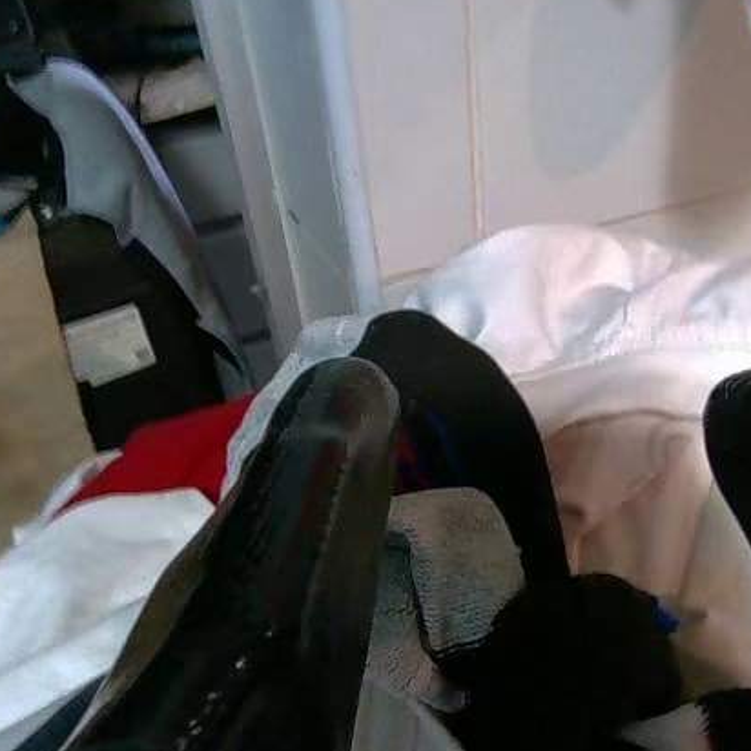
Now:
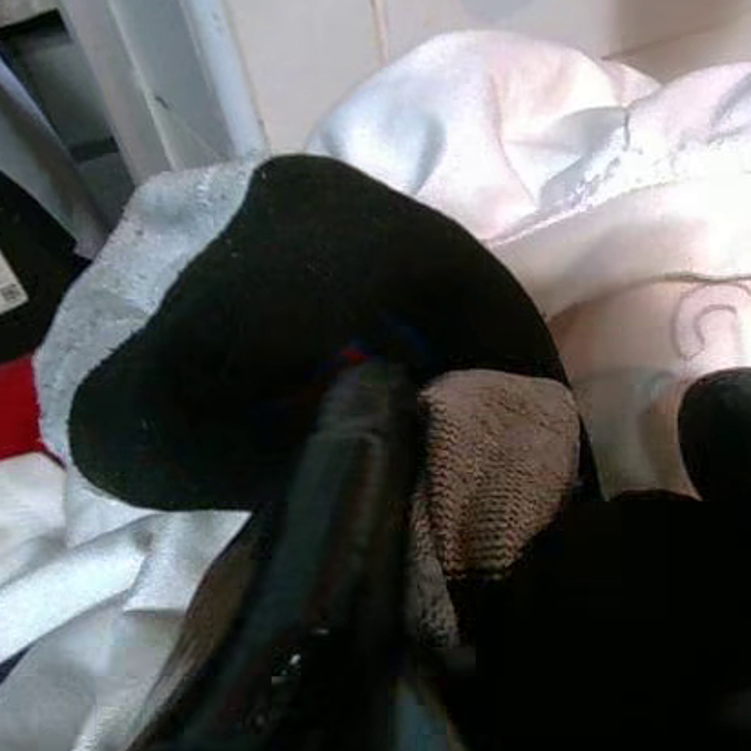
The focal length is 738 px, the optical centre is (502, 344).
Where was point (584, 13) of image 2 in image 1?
[639, 177]
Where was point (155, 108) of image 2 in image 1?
[286, 220]
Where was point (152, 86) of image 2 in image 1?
[286, 203]
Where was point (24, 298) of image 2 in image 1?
[153, 360]
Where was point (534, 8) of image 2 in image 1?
[599, 172]
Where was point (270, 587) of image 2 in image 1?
on the gripper
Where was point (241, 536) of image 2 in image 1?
on the gripper
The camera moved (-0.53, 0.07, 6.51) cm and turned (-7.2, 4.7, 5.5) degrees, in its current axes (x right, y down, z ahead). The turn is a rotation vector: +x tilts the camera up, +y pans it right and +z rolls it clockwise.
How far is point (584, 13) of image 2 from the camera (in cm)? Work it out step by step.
Match in image 1: (639, 177)
Lens distortion: small
Without the rotation = (639, 177) rotated by (7.2, -4.7, -5.5) degrees = (560, 69)
Parallax in y = 69 - 13 = 56 px
Pixels from centre = 69 - 344 = -275 px
Depth = (focal length * move down - pixels from centre * move ahead) / parallax = (738 * 0.07 - (-275) * 6.51) / 56 = (51.66 - (-1790.25)) / 56 = 1841.91 / 56 = 32.9 cm
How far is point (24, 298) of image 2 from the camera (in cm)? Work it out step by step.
Match in image 1: (153, 360)
Lens distortion: small
Without the rotation = (153, 360) rotated by (7.2, -4.7, -5.5) degrees = (74, 304)
Parallax in x = 74 - 24 = 50 px
Pixels from centre = 74 - 502 = -428 px
Depth = (focal length * move right - pixels from centre * move ahead) / parallax = (738 * (-0.53) - (-428) * 6.51) / 50 = (-391.14 - (-2786.28)) / 50 = 2395.14 / 50 = 47.9 cm
